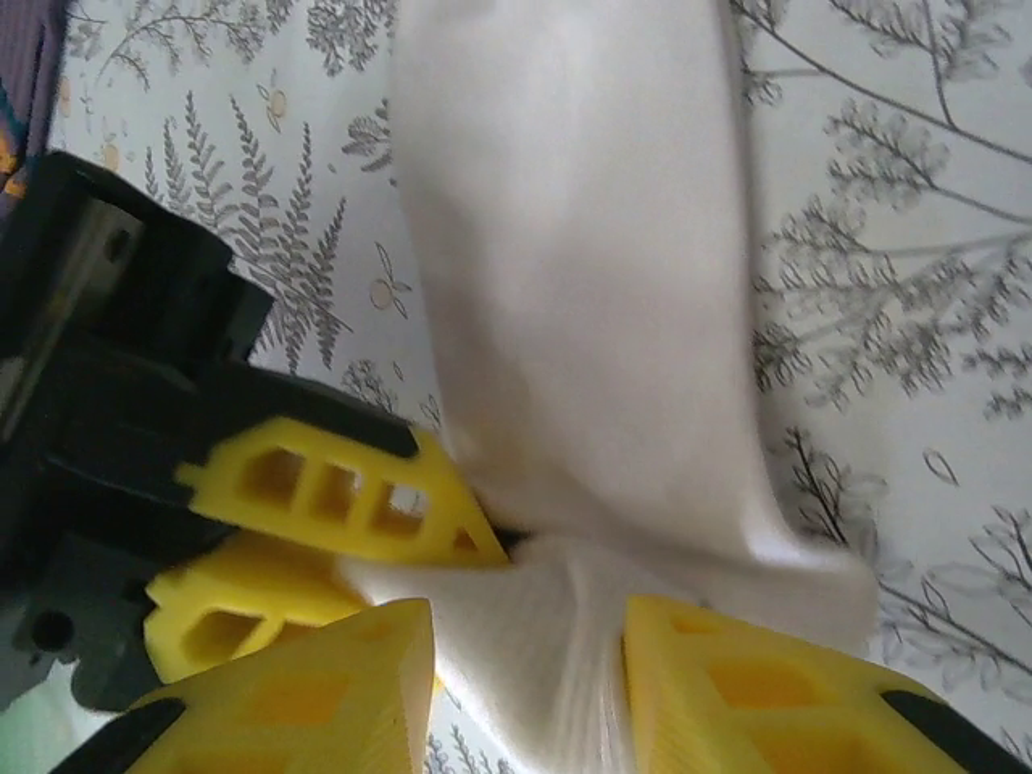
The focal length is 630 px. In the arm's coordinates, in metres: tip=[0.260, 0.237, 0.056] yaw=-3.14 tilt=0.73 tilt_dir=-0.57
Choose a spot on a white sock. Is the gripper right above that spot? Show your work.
White sock: pixel (581, 274)
Spot straight below the gripper: (641, 556)
Gap right in the picture ≈ -0.015 m
Gap up in the picture ≈ 0.056 m
Picture right, in the arm's axes = (cos(yaw), sin(yaw)) = (cos(-3.14), sin(-3.14)) = (-1.000, -0.002)
Picture up, in the arm's axes = (-sin(yaw), cos(yaw)) = (0.002, -1.000)
Move = gap right × picture right + gap up × picture up = -0.015 × (-1.000, -0.002) + 0.056 × (0.002, -1.000) = (0.015, -0.056) m
Goal = tip + move = (0.260, 0.237) + (0.015, -0.056) = (0.275, 0.181) m
Length of the move = √(0.015² + (-0.056)²) = 0.058 m
Lined up (within 0.02 m)? 0.058 ≥ 0.02, so no
